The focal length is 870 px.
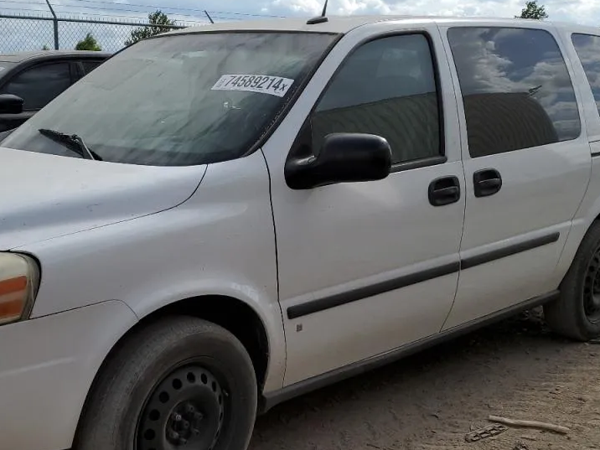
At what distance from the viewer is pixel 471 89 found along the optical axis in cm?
422

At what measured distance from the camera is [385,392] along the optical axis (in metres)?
4.46

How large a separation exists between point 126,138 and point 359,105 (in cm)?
98

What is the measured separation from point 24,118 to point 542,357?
179 inches

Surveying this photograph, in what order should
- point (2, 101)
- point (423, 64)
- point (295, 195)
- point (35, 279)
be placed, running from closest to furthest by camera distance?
point (35, 279)
point (295, 195)
point (423, 64)
point (2, 101)

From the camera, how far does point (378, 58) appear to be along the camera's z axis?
3.85m

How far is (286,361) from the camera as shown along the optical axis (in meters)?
3.42

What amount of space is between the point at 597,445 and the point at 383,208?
147cm

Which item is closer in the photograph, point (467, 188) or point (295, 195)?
point (295, 195)

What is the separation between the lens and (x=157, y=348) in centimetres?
288

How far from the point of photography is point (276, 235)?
129 inches

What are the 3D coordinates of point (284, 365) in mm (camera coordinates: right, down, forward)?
(-62, 557, 3424)

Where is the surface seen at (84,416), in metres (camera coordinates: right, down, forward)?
(-0.71, 0.63, 2.80)

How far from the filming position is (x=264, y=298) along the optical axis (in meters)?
3.26

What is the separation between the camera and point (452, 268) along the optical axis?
4.09m

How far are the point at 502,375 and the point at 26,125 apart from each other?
2811 millimetres

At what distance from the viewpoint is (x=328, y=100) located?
3.58 m

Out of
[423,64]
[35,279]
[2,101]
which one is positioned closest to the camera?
[35,279]

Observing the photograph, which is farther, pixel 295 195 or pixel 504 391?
pixel 504 391

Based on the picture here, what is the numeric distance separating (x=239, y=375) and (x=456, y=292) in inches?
54.2

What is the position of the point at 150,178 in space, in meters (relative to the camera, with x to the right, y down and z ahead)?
(-0.53, -0.17, 3.07)

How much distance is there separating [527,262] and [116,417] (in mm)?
2599
